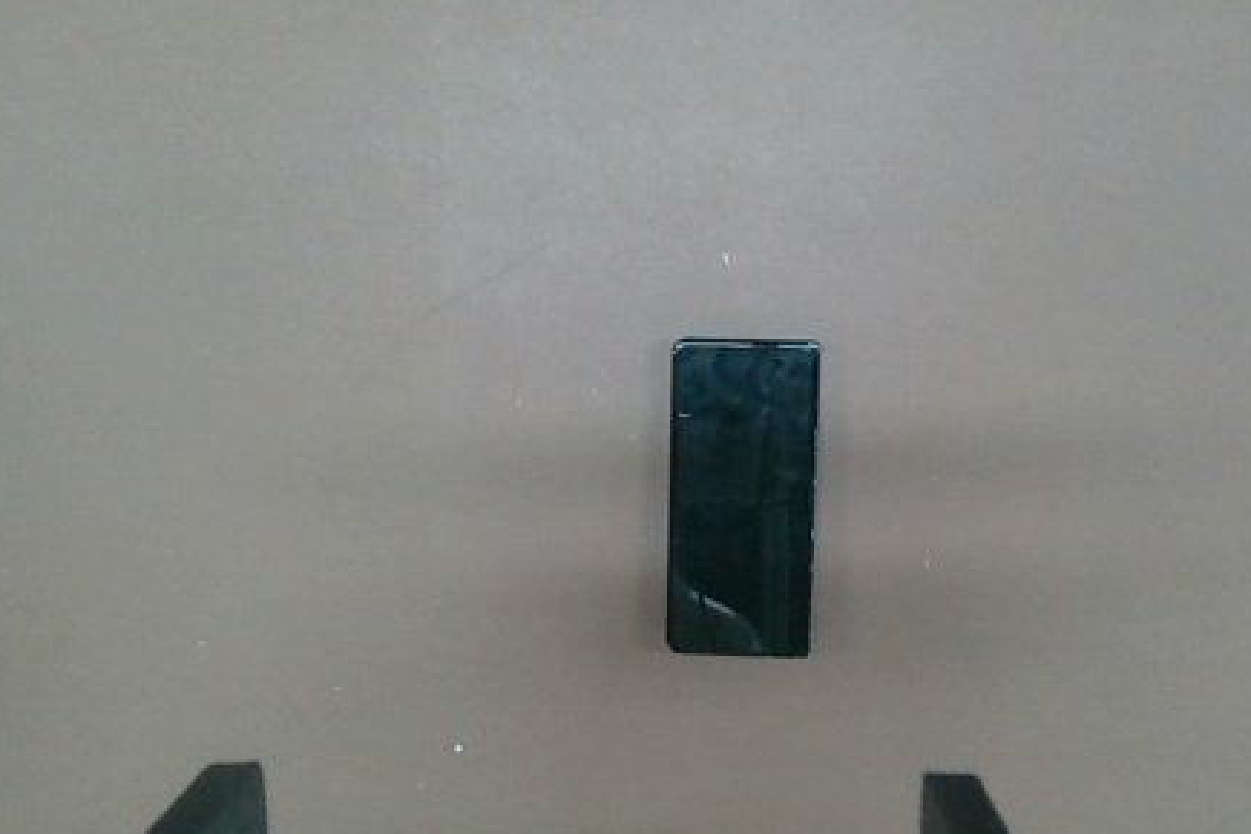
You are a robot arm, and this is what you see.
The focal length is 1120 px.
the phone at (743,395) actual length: 6.2 inches
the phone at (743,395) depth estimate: 21.3 inches
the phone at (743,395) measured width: 2.7 inches
